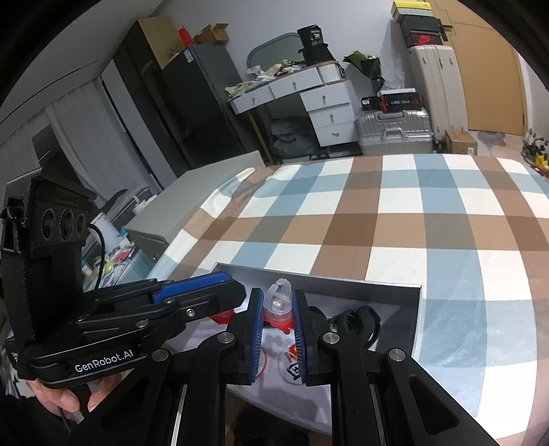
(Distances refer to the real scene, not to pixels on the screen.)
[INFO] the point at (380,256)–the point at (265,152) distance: 1.93 m.
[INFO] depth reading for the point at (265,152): 2.00 m.
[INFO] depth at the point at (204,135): 2.00 m.
